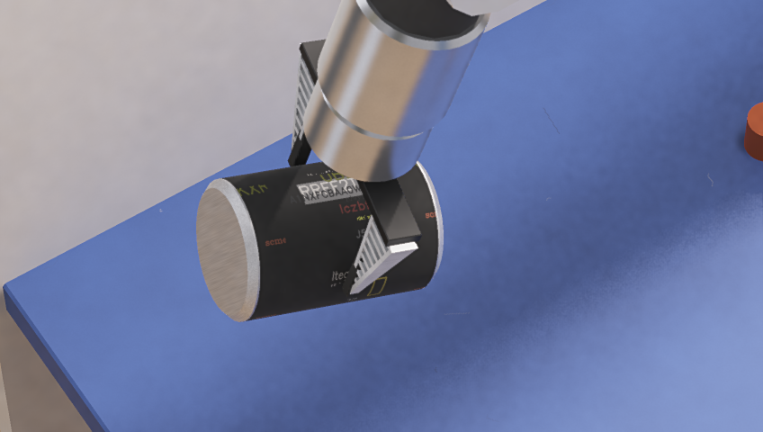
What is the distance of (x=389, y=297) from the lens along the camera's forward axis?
7.100 ft

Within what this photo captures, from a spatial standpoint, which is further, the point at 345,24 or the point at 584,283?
the point at 584,283

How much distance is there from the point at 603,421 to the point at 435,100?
0.47 m

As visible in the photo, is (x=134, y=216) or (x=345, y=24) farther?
(x=134, y=216)

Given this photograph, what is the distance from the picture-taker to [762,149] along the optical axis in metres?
2.21

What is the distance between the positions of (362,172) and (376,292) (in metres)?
0.11

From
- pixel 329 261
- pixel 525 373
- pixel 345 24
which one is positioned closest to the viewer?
pixel 345 24

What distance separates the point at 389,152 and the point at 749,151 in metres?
0.55

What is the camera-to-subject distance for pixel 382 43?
1655 millimetres

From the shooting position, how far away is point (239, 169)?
87.35 inches

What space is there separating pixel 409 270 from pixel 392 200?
83 millimetres

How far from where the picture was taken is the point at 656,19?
7.497 feet

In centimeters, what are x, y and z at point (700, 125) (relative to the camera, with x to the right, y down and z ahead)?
(20.1, -5.7, 223.7)

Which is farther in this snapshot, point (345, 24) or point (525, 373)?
point (525, 373)

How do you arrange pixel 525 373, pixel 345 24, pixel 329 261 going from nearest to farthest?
pixel 345 24
pixel 329 261
pixel 525 373

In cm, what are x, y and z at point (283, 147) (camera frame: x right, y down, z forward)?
(-6.1, -4.3, 222.8)

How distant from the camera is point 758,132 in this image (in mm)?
2201

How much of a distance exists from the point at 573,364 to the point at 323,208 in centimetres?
38.6

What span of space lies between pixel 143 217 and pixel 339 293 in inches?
16.22

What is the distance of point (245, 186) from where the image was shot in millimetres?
1789

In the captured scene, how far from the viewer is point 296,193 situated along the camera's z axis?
1792 mm

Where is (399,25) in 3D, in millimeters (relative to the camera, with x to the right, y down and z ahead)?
(8, -89, 1650)

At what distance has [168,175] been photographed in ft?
7.18
